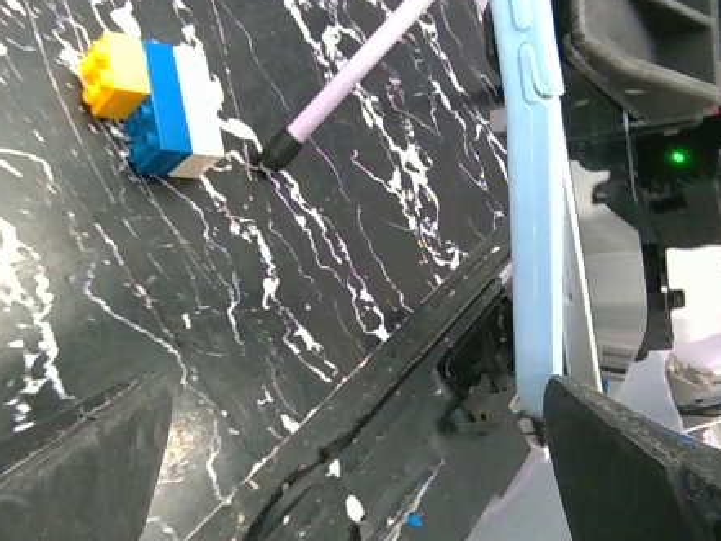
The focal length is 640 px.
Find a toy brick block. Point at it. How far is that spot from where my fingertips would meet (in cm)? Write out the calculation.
Where the fingertips would meet: pixel (356, 389), depth: about 14.9 cm
Toy brick block: pixel (116, 84), depth: about 32.3 cm
Ahead = object depth - fingertip depth = 32.3 - 14.9 = 17.4 cm
Right of the fingertips: about -12.4 cm
Down from the fingertips: about -13.3 cm
Straight-line distance = sqrt(ahead^2 + right^2 + down^2) = sqrt(17.4^2 + (-12.4)^2 + (-13.3)^2) = 25.2 cm
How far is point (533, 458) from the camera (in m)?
0.539
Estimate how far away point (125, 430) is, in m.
0.122
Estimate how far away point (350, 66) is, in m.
0.391
